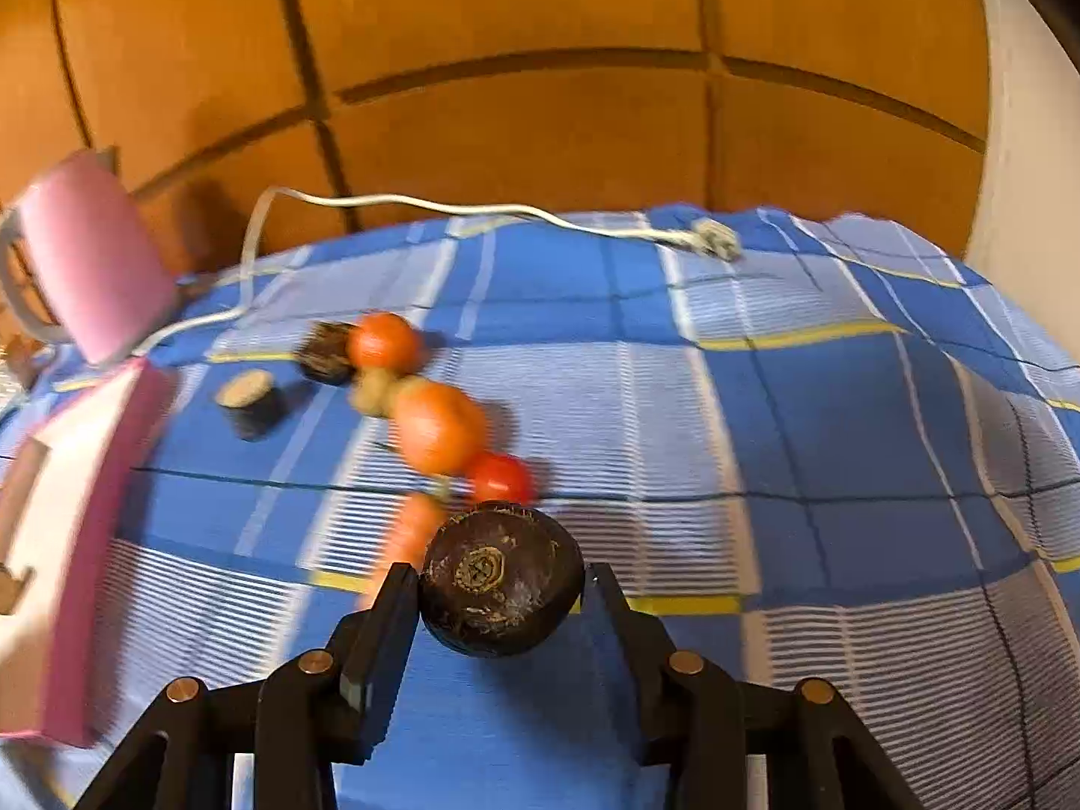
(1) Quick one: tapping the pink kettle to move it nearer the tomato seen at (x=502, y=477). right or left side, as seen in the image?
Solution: left
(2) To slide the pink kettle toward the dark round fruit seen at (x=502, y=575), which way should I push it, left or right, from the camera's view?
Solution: right
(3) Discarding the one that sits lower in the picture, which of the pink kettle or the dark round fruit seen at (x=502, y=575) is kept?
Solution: the pink kettle
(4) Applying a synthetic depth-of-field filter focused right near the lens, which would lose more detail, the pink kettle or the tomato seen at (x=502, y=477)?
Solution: the pink kettle
